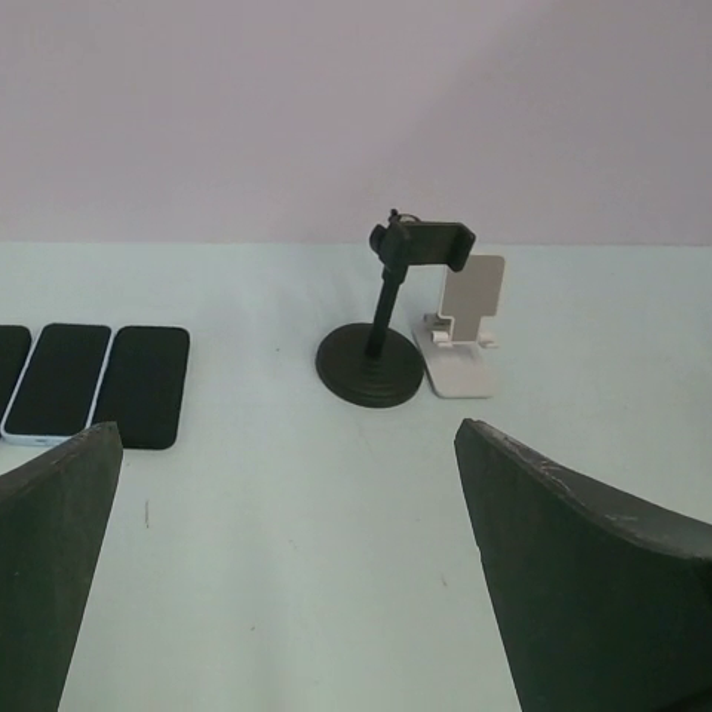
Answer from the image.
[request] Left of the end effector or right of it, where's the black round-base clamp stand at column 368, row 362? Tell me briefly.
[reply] Right, no doubt.
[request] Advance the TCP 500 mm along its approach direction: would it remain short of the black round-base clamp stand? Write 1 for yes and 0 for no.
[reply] 0
